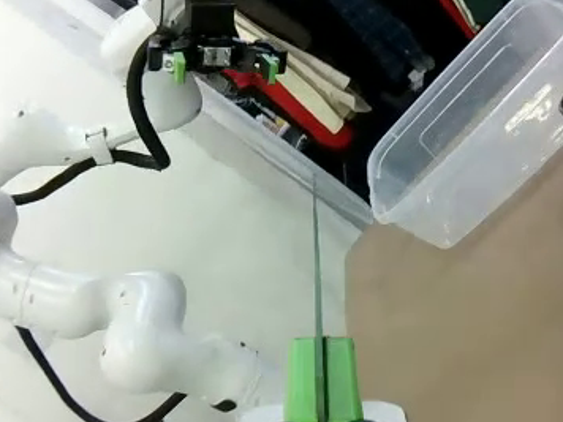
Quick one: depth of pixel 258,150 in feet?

7.0

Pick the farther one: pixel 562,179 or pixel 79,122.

pixel 79,122

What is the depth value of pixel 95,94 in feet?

6.0

